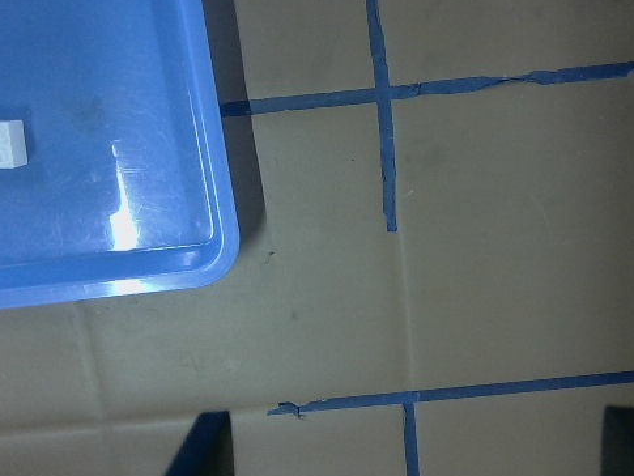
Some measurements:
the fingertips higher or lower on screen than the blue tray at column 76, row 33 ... lower
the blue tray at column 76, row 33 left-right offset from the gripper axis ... 21 cm to the left
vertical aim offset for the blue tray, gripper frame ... 15 cm up
